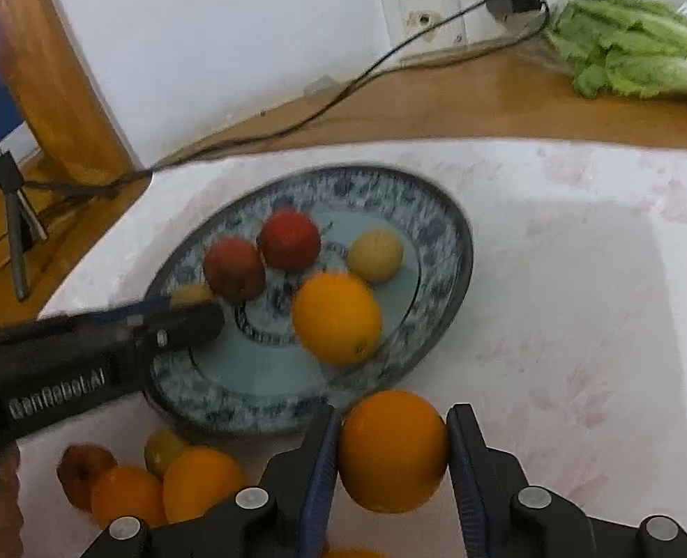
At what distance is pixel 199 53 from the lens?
410 millimetres

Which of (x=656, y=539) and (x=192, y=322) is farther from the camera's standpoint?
(x=192, y=322)

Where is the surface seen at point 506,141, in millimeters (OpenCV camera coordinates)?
(106, -94, 264)

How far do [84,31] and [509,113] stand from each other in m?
0.44

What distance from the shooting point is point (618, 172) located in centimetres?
20.9

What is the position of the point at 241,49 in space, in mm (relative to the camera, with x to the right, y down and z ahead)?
(-118, -252, 419)

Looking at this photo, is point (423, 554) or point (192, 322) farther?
point (192, 322)

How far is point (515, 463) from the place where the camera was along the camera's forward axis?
0.275ft

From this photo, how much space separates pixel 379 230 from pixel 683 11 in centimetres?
38.8

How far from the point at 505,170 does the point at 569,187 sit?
0.04 meters

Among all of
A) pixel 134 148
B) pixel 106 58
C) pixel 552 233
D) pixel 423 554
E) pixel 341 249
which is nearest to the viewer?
pixel 423 554

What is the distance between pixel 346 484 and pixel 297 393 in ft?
0.21

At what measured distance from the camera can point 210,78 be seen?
432mm

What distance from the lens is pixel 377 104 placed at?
380 millimetres

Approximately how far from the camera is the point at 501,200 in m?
0.22

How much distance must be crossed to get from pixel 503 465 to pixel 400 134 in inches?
11.14

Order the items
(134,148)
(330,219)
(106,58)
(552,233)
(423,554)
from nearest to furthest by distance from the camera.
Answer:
(423,554), (552,233), (330,219), (106,58), (134,148)

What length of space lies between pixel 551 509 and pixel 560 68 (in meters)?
0.38

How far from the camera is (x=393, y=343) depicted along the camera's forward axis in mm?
167

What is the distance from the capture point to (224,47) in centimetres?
41.3

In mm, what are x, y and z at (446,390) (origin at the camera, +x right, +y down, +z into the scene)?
(38, 41, 153)

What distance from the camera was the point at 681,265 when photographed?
15.2 cm

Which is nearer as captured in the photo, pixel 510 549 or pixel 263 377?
pixel 510 549
